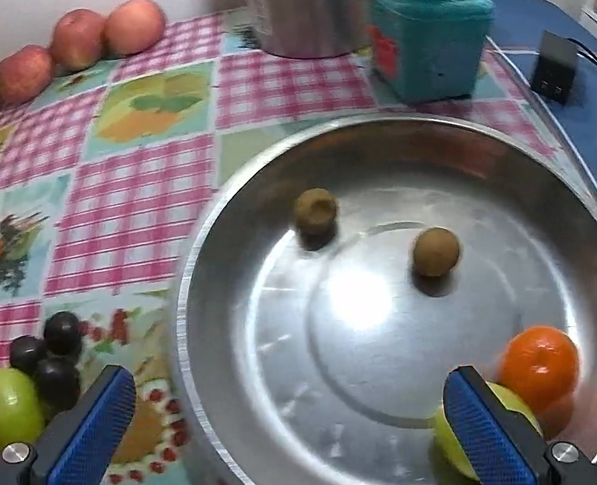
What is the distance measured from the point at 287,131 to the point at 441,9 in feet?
0.448

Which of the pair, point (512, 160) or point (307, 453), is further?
point (512, 160)

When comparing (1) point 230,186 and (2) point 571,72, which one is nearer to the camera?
(1) point 230,186

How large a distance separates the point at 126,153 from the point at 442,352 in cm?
26.0

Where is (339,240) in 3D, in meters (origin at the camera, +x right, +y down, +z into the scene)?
(0.023, -0.001, 0.218)

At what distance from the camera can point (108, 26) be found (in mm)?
361

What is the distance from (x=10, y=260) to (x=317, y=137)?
239 millimetres

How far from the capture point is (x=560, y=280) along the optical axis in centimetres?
18.3

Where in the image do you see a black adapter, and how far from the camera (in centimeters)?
(559,69), 24.8 centimeters

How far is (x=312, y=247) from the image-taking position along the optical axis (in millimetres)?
217

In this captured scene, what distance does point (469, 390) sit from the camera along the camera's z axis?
93 millimetres

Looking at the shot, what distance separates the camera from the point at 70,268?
0.754 feet

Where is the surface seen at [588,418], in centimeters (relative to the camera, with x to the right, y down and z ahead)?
(13.2, 7.7, 13.1)

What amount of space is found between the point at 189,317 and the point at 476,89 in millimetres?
276

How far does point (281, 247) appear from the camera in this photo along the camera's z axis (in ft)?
0.713

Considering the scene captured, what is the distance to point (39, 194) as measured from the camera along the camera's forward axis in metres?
0.278

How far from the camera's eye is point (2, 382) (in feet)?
0.512

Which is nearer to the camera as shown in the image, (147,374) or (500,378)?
(500,378)

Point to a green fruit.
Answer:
(447, 436)
